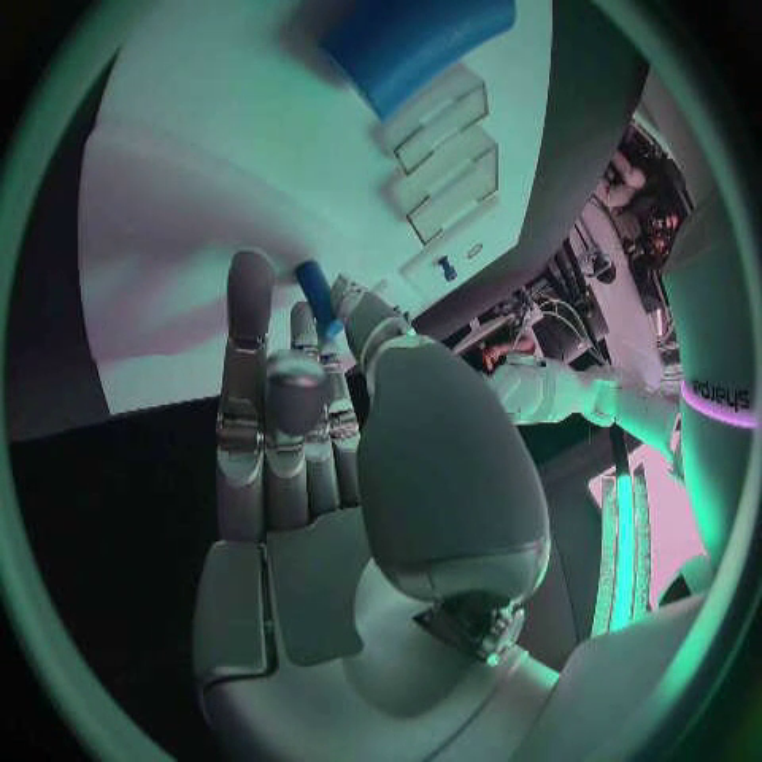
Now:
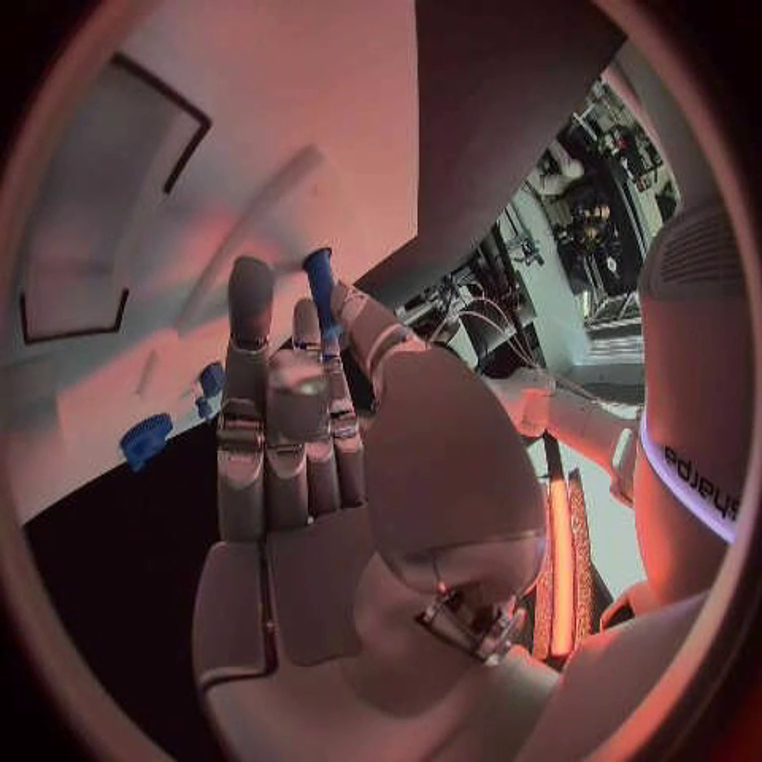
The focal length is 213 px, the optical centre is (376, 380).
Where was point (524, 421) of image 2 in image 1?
[596, 410]
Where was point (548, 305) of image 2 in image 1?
[620, 323]
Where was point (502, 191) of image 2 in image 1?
[570, 213]
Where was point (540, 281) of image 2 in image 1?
[612, 297]
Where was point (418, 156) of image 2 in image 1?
[528, 200]
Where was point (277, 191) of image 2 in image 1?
[481, 213]
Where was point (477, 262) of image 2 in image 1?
[552, 274]
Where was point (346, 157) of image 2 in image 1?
[505, 202]
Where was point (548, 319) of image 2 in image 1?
[620, 340]
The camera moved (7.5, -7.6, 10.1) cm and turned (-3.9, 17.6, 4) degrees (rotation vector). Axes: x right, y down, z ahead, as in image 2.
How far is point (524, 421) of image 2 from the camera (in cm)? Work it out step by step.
Match in image 1: (596, 410)
Lens distortion: too large to triangulate
Estimated depth ≈ 39.9 cm
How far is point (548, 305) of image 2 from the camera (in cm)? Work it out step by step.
Match in image 1: (620, 323)
Lens distortion: too large to triangulate
Estimated depth ≈ 230.3 cm
